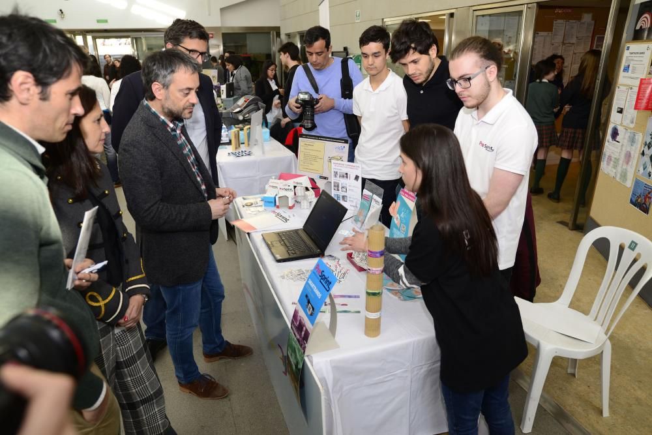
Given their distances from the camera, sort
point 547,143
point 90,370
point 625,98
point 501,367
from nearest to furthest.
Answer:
point 90,370 < point 501,367 < point 625,98 < point 547,143

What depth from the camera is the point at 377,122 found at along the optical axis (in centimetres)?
261

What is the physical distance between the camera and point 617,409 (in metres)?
2.02

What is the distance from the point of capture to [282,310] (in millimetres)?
1604

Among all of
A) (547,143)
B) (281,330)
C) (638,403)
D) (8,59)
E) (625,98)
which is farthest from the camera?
(547,143)

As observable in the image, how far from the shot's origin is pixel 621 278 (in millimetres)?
1830

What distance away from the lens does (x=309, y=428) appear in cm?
149

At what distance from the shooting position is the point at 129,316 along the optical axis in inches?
56.0

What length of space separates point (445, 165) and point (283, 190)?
141 cm

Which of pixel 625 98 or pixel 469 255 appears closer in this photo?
pixel 469 255

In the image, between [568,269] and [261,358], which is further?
[568,269]

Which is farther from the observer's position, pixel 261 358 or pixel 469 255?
pixel 261 358

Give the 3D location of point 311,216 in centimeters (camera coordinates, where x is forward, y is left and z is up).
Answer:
(209, 7, 0)

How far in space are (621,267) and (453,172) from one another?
3.78 feet

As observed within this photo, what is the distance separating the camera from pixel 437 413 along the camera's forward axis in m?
1.59

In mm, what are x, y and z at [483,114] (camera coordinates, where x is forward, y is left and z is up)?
(1742, -650, 425)

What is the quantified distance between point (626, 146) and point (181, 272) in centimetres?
330

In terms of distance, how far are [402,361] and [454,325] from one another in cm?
24

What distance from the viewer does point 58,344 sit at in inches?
16.3

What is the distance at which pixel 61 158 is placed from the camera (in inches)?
50.2

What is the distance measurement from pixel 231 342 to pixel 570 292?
6.20ft

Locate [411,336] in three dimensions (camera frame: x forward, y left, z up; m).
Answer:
(1.40, -0.29, -0.40)

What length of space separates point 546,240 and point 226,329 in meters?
2.97
